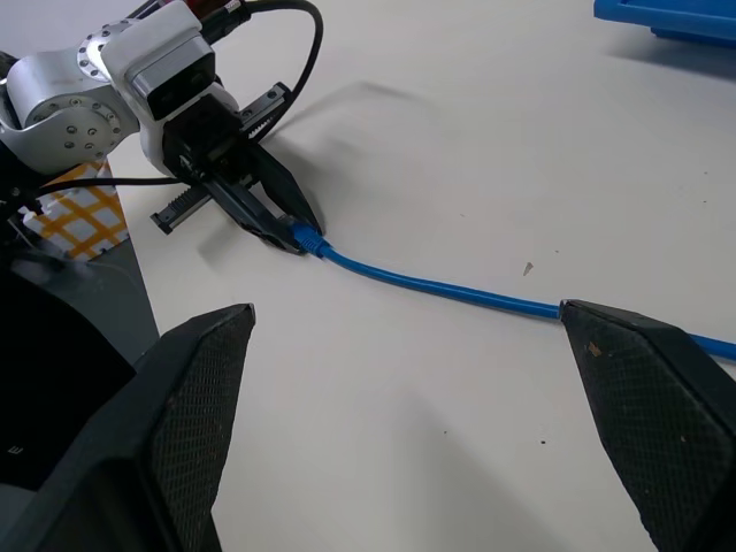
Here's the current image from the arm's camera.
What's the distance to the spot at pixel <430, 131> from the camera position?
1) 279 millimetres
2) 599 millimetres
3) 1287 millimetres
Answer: 1
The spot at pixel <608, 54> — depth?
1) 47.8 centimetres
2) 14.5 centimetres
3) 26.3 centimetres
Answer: 3
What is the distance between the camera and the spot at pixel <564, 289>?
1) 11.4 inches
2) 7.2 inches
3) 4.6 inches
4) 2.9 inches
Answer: 2
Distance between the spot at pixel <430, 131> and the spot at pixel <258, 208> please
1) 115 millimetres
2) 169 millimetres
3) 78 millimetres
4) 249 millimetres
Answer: 1
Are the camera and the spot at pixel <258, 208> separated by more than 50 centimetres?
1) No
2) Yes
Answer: 1
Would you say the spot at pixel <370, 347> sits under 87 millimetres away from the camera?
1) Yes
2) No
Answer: 2
